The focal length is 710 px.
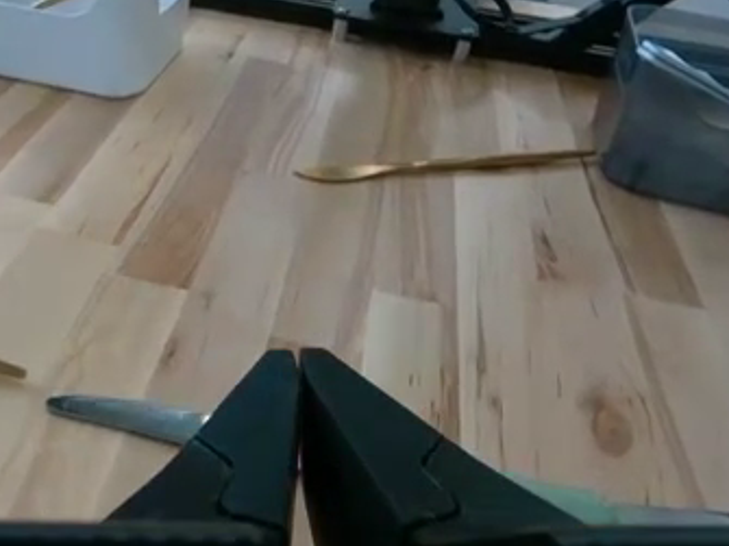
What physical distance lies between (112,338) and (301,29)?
0.412 meters

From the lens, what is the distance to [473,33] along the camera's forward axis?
2.059 feet

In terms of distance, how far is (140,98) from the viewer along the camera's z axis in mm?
480

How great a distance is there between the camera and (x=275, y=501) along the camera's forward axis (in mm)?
62

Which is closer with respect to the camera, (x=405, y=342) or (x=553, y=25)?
(x=405, y=342)

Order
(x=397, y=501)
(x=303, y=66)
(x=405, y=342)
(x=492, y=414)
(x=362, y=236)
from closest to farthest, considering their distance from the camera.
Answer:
(x=397, y=501), (x=492, y=414), (x=405, y=342), (x=362, y=236), (x=303, y=66)

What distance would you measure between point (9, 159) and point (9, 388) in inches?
7.11

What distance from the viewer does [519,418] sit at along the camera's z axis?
0.322 m

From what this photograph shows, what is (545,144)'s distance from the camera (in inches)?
21.02

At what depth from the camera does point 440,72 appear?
0.604 metres

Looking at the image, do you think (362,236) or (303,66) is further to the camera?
(303,66)

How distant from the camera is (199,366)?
0.999 feet

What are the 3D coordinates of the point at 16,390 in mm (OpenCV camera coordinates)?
(-143, 49, 271)

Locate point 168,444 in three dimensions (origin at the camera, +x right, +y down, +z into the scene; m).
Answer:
(-0.077, 0.068, 0.270)

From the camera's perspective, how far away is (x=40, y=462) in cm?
25.1

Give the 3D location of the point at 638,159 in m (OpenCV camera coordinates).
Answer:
(0.171, -0.073, 0.485)

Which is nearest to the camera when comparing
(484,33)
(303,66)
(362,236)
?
(362,236)

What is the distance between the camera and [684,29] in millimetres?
560

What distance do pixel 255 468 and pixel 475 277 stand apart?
1.098 ft

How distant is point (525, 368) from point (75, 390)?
0.205 meters

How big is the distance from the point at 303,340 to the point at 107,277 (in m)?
0.102

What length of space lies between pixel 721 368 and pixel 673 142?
0.525 ft

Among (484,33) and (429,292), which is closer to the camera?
(429,292)
